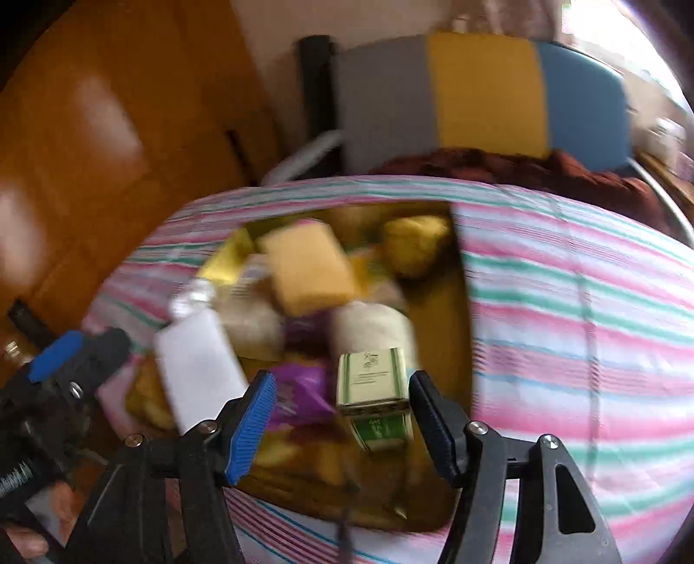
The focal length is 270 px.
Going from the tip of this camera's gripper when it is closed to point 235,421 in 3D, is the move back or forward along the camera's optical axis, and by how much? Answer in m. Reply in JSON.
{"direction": "back", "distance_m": 0.051}

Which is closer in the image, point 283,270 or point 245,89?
point 283,270

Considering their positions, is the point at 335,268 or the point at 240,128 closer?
the point at 335,268

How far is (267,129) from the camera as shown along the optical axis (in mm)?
1178

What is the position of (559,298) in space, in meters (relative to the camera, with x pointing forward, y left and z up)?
(0.193, -0.211, 0.004)

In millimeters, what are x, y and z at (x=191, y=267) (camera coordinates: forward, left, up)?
(414, 264, 63)

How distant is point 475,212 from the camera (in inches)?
12.12

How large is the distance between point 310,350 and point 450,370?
0.116 m

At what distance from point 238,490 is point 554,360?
0.270 m

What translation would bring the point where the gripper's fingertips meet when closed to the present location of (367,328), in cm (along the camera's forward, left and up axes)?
(4.6, -1.6, 2.0)

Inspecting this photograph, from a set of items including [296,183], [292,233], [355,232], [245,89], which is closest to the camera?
[292,233]

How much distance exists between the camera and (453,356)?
193mm

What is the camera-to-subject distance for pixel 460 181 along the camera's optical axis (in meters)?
0.375

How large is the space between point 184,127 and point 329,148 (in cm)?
61.7

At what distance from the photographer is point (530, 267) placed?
225 mm

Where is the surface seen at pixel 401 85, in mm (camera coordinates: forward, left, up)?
(671, -207, 748)

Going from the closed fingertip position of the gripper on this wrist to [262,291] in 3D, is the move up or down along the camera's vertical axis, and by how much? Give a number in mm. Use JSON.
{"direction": "up", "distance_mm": 46}

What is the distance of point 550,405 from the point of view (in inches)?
5.48

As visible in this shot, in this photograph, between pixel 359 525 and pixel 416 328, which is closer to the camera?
pixel 359 525

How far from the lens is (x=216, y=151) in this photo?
944 mm

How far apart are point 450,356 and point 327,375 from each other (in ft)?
0.316

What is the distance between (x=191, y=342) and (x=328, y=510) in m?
0.154

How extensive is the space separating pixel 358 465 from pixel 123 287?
0.635 m

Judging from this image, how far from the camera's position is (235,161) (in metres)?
1.055

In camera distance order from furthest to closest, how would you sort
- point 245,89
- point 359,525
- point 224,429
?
1. point 245,89
2. point 359,525
3. point 224,429

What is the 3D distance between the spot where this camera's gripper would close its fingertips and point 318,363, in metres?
0.059

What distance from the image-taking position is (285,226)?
0.320 metres
